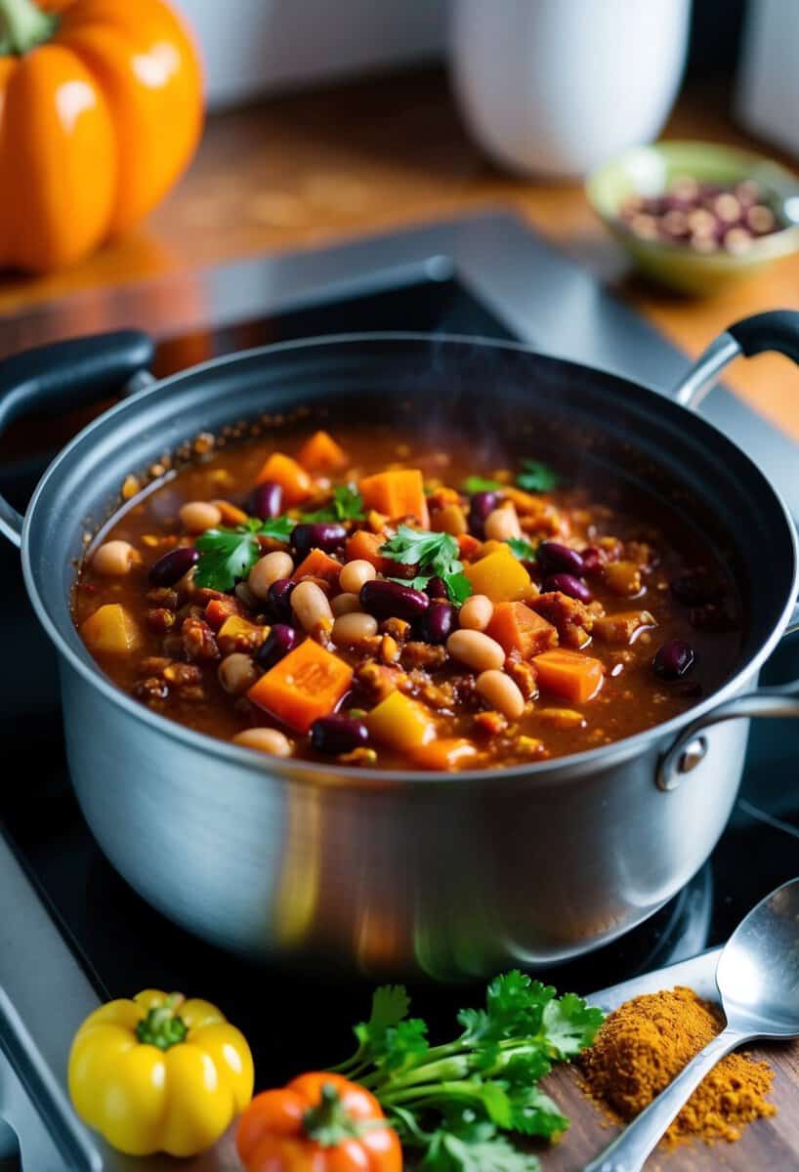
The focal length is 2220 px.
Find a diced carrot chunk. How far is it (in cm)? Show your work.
Position in the image: (303, 686)
Edges: (259, 707), (348, 664)
Apparent span = √((348 − 259)² + (707 − 664)²) = 99 px
Real span ≈ 2.9 cm
Distance from the camera = focal length × real span ÷ apparent span = 2220 × 2.9 ÷ 99 = 65.0 cm
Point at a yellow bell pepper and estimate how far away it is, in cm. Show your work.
Position in the image: (158, 1073)
Edges: (69, 1067), (252, 1080)
Apparent span = √((252 − 69)² + (1080 − 1067)²) = 183 px
Real span ≈ 4.9 cm
Distance from the camera = focal length × real span ÷ apparent span = 2220 × 4.9 ÷ 183 = 59.4 cm
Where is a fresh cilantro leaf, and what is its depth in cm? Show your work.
Position in the image: (234, 551)
Edges: (194, 576), (288, 517)
Apparent span = √((288 − 194)² + (576 − 517)²) = 111 px
Real span ≈ 3.6 cm
Distance from the camera = focal length × real span ÷ apparent span = 2220 × 3.6 ÷ 111 = 72.0 cm
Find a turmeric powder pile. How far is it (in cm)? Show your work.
Position in the image: (663, 1055)
Edges: (598, 1033), (774, 1111)
Apparent span = √((774 − 598)² + (1111 − 1033)²) = 193 px
Real span ≈ 5.4 cm
Distance from the camera = focal length × real span ÷ apparent span = 2220 × 5.4 ÷ 193 = 62.1 cm
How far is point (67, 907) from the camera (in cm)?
68.5
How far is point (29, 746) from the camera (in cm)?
74.7
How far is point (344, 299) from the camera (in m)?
0.934
